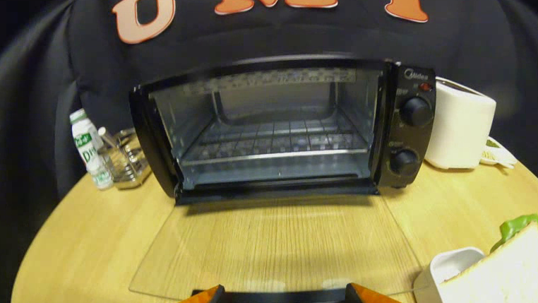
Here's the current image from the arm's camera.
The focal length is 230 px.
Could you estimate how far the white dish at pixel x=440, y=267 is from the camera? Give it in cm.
around 14.1 cm
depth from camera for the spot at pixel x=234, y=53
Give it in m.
around 0.647 m
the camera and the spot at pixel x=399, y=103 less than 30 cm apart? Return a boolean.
true
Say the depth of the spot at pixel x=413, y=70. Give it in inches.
around 7.6 in
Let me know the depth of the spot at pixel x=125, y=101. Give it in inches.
around 30.2 in
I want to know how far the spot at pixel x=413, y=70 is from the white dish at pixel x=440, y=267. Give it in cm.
around 22.4 cm
